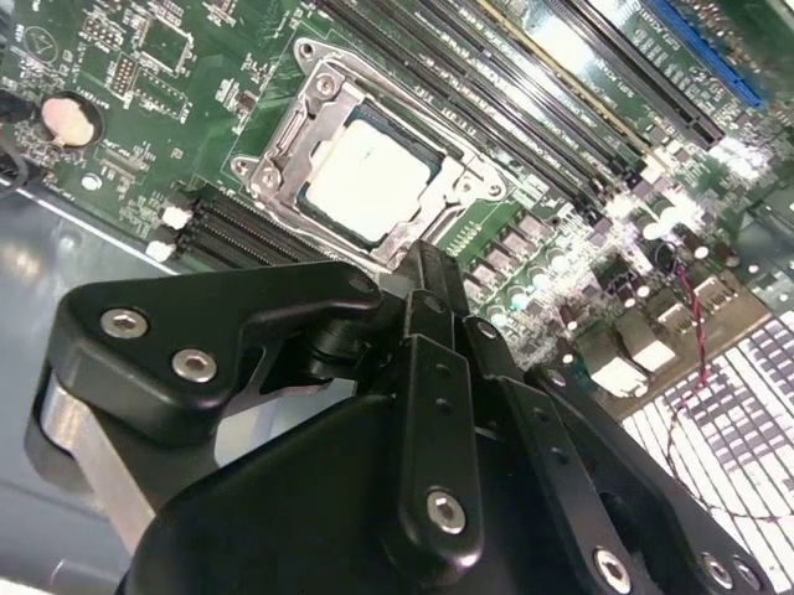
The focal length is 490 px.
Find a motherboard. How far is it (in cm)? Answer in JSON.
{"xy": [586, 148], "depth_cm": 20.0}
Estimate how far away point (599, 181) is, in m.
0.203
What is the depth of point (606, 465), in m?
0.098
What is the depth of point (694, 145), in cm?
20.1
